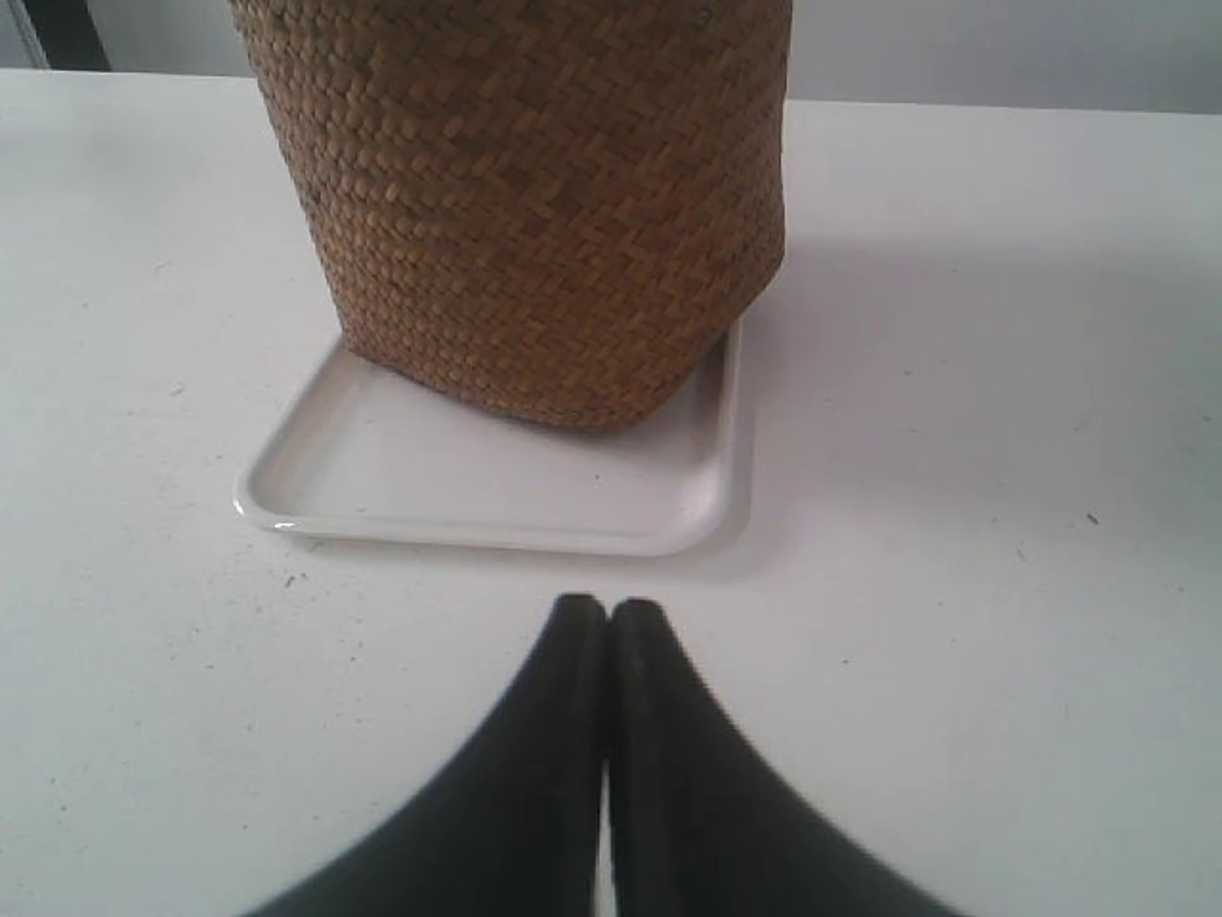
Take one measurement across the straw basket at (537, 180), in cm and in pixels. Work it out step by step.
True size ≈ 19.9 cm
Edges: (306, 214), (781, 214)
Size in pixels = 781 - 306 = 475 px
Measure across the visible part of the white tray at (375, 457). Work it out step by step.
True size ≈ 19.8 cm
Edges: (257, 458), (734, 439)
Size in pixels = √((734 - 257)² + (458 - 439)²) = 477 px
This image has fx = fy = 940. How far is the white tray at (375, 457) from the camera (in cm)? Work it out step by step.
Depth = focal length · true size / size in pixels = 940 · 19.8 / 477 = 39.0 cm
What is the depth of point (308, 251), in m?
0.553
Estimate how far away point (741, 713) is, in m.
0.290
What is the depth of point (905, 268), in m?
0.493
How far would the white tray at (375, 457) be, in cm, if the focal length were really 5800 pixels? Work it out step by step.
Depth = focal length · true size / size in pixels = 5800 · 19.8 / 477 = 240.8 cm
